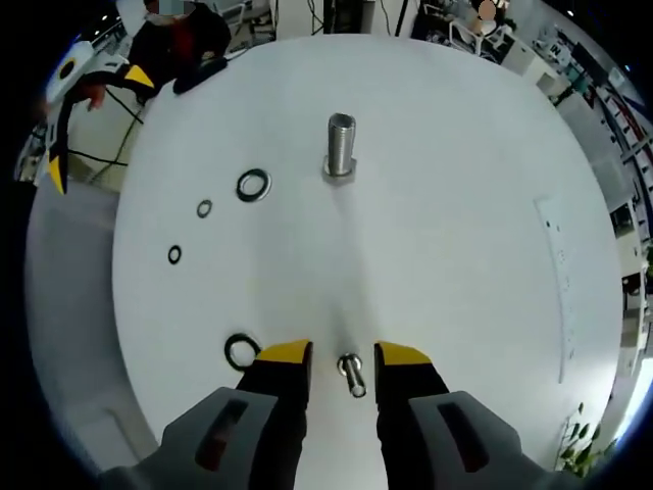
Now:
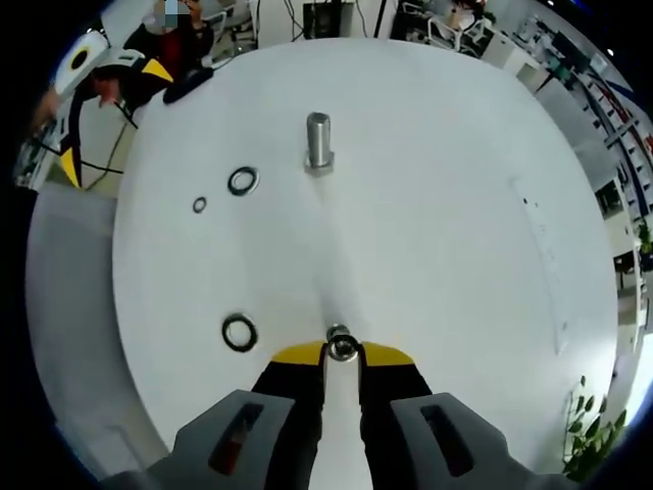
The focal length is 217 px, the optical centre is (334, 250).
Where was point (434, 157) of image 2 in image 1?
[461, 171]
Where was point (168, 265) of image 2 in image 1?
[169, 273]
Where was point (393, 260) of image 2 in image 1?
[414, 285]
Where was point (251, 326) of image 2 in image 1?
[256, 347]
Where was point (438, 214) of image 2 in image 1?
[463, 235]
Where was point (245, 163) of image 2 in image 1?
[256, 165]
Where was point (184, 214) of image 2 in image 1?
[187, 219]
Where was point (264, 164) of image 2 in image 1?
[278, 169]
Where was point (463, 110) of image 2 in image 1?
[489, 120]
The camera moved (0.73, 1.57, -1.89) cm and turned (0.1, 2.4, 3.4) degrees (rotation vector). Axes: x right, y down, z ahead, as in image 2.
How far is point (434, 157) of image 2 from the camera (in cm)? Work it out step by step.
In image 1: (461, 171)
Lens distortion: too large to triangulate
Estimated depth ≈ 22.6 cm
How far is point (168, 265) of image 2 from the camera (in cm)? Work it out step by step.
In image 1: (169, 273)
Lens distortion: too large to triangulate
Estimated depth ≈ 17.8 cm
